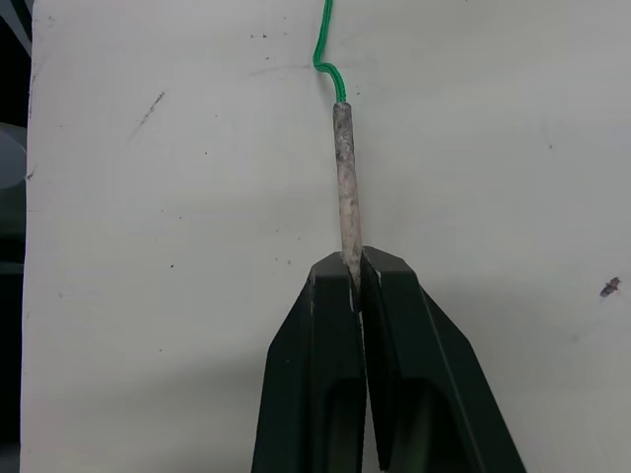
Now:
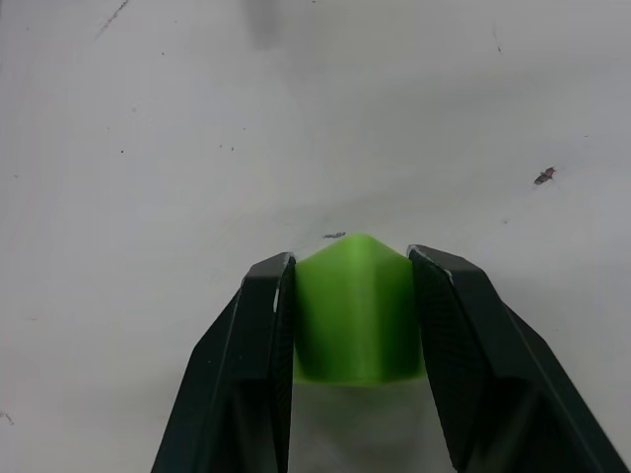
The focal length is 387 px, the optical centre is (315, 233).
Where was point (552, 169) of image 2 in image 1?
[617, 280]
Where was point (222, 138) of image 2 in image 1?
[275, 248]
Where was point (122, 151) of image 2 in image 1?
[171, 263]
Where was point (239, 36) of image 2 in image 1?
[283, 132]
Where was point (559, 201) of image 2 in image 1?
[626, 313]
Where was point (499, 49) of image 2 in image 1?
[549, 145]
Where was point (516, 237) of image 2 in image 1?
[586, 355]
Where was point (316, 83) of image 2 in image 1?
[369, 185]
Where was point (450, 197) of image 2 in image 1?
[516, 311]
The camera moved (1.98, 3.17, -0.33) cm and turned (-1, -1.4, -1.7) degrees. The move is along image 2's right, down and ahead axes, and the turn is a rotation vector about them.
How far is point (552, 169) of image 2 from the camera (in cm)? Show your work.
In image 1: (617, 280)
Lens distortion: too large to triangulate
Depth ≈ 11.0 cm
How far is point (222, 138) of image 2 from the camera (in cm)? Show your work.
In image 1: (275, 248)
Lens distortion: small
Without the rotation = (275, 248) rotated by (1, 1.4, 1.7) degrees = (284, 240)
Disparity in y = 240 − 138 = 102 px
Pixels from centre = 240 − 233 = 7 px
Depth = (focal length × move down − pixels from centre × move ahead) ÷ disparity = (387 × 3.17 − 7 × (-0.33)) ÷ 102 = (1226.79 − (-2.31)) ÷ 102 = 1229.1 ÷ 102 = 12.0 cm
